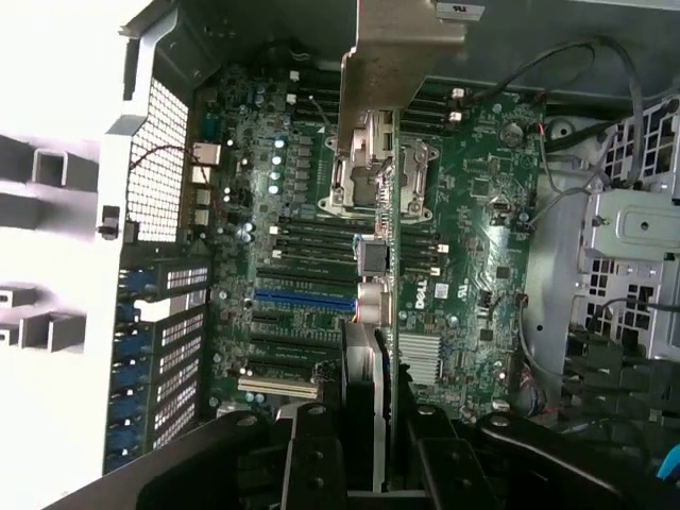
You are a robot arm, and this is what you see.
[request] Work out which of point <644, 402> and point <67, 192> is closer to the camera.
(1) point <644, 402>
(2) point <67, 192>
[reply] (1)
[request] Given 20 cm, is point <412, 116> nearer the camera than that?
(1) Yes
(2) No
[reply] (2)
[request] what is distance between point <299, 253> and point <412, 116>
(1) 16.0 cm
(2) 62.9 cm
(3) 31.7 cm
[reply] (1)
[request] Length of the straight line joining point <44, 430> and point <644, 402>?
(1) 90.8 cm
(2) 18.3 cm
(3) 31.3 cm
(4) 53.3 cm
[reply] (4)
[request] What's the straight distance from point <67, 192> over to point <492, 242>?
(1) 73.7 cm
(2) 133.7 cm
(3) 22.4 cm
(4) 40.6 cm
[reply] (4)
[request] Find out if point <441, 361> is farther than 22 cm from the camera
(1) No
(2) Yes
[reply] (2)
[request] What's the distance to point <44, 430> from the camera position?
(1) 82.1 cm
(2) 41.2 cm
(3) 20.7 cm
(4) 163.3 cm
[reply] (2)
